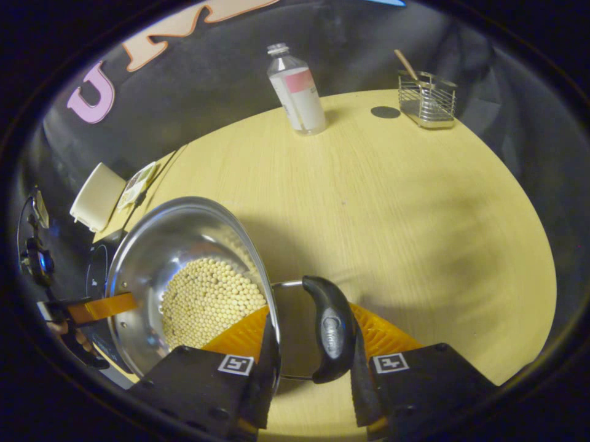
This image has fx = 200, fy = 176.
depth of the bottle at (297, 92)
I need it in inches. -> 9
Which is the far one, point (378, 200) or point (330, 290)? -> point (378, 200)
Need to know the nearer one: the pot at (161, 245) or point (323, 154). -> pot at (161, 245)
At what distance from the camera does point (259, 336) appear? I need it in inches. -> 3
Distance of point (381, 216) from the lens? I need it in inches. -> 8
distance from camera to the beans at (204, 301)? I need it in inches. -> 8
